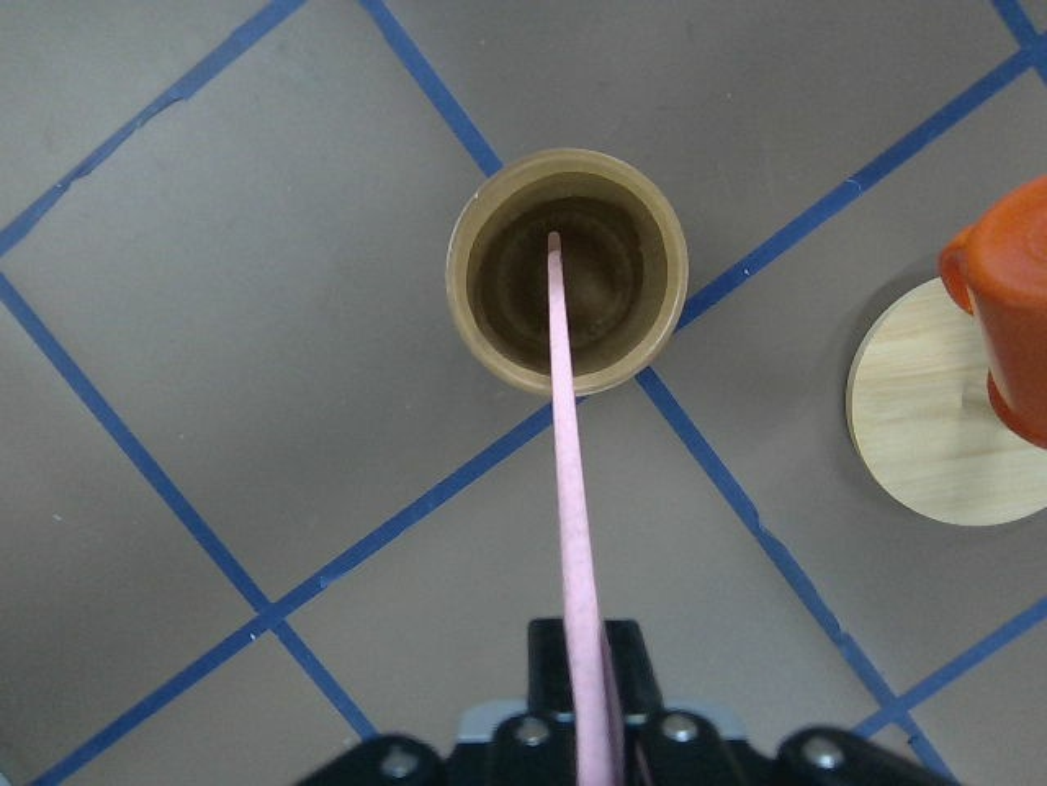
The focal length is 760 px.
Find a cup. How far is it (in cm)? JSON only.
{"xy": [630, 274], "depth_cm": 35.9}
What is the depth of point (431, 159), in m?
0.374
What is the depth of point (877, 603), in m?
0.394
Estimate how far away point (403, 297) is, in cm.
38.4
